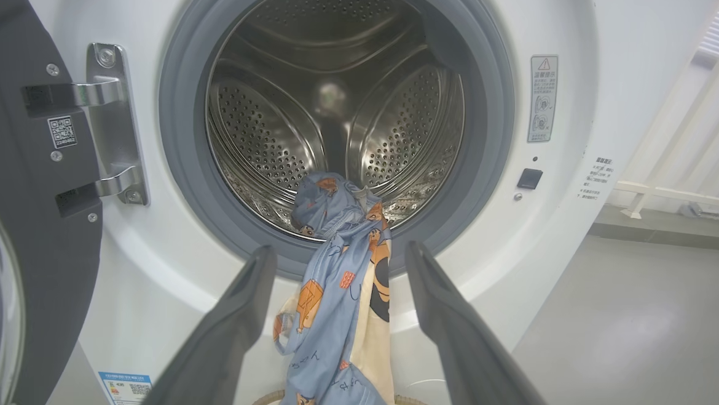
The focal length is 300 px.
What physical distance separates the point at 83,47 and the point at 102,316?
0.922 feet

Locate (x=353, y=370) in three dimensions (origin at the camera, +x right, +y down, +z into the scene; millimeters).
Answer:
(-7, 195, 332)

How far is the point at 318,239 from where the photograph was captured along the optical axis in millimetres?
415

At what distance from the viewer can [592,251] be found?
124.0 centimetres

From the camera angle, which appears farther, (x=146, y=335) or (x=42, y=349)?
(x=146, y=335)

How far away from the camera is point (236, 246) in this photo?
12.58 inches

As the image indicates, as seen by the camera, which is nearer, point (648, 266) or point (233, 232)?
point (233, 232)

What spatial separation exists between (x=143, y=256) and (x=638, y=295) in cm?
140.7

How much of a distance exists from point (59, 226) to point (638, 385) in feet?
3.498

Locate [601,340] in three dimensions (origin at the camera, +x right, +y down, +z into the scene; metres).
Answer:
(0.655, 0.371, 0.778)

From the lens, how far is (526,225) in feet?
1.143

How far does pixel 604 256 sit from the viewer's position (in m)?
1.219

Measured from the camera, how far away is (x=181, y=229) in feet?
0.986

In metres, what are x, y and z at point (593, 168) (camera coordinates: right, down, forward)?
(0.239, -0.035, 0.308)

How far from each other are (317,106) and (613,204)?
1652 mm

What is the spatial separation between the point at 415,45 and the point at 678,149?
1.582 m

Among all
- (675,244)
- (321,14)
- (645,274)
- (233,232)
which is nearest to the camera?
(233,232)

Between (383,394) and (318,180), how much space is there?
32.9 centimetres

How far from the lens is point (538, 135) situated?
0.304 m

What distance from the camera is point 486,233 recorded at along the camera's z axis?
35.2 centimetres

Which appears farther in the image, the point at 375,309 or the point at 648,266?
the point at 648,266

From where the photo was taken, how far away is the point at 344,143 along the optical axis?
2.083 feet

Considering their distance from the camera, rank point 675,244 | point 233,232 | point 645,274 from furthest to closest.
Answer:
point 675,244 → point 645,274 → point 233,232
